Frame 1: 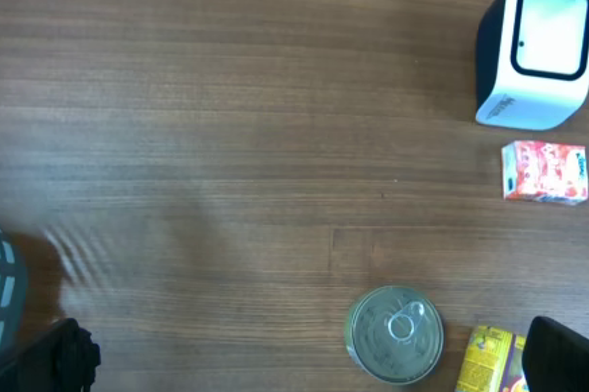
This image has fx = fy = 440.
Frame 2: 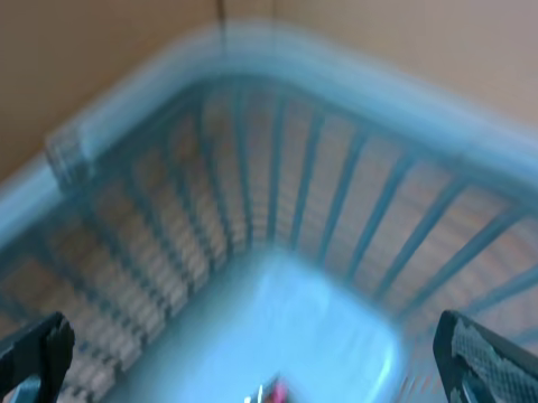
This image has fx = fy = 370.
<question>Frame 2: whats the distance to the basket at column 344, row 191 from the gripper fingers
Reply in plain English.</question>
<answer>Something like 22.7 cm.</answer>
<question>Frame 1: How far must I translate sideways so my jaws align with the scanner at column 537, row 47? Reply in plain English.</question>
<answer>Roughly 20.4 cm to the right.</answer>
